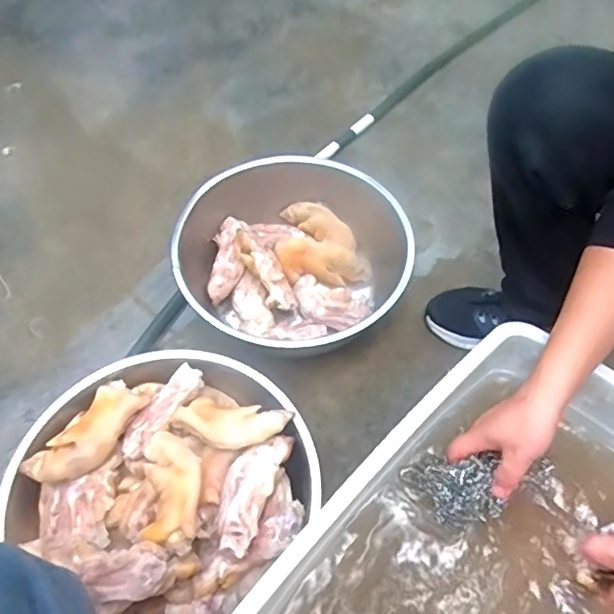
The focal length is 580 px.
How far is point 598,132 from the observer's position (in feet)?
1.870

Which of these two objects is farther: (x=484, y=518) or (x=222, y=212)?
(x=222, y=212)

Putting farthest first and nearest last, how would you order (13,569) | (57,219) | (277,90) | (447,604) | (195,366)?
(277,90)
(57,219)
(195,366)
(447,604)
(13,569)

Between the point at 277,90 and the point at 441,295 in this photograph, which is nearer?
the point at 441,295

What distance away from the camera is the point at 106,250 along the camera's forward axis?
1.057 m

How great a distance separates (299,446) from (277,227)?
1.493ft

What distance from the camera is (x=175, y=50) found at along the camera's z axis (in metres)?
1.380

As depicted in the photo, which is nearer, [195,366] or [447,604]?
[447,604]

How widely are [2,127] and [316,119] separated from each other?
67.4cm

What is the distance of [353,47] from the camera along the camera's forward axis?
1391mm

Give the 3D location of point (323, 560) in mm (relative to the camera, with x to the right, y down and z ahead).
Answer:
(18, 269, 618)

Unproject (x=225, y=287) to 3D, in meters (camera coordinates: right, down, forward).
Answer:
(-0.140, -0.033, 0.998)

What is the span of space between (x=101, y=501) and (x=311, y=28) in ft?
3.850

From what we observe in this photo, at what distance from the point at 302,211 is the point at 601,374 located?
59.8 cm

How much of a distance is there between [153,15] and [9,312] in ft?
2.766

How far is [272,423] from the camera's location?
0.754m

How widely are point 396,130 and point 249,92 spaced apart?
0.339 meters

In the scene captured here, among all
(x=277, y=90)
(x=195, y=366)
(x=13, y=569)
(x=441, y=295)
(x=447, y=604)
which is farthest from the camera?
(x=277, y=90)

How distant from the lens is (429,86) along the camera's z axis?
4.291ft

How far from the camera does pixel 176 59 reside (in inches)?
53.87

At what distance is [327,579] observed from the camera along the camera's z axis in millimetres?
614

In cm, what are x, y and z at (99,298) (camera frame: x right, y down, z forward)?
(-36.2, -1.5, 101.6)

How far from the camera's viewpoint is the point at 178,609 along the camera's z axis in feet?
2.163
